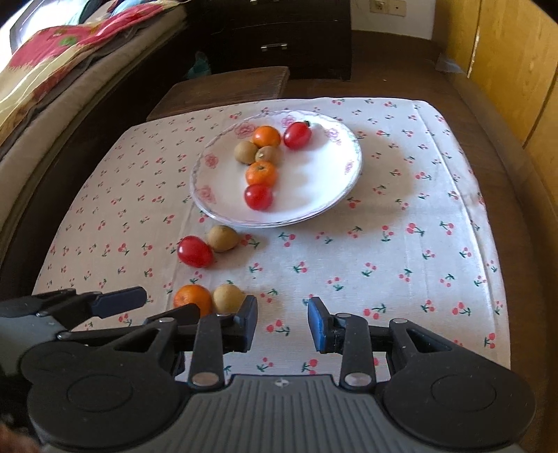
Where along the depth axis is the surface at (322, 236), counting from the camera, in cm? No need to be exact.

It's 24 centimetres away.

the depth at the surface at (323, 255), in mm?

About 233 millimetres.

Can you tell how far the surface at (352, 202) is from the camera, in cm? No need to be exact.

Close to 25 centimetres.

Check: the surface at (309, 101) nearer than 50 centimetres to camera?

Yes.

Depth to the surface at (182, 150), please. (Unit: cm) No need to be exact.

36 centimetres.

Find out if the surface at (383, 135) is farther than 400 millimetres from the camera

No.

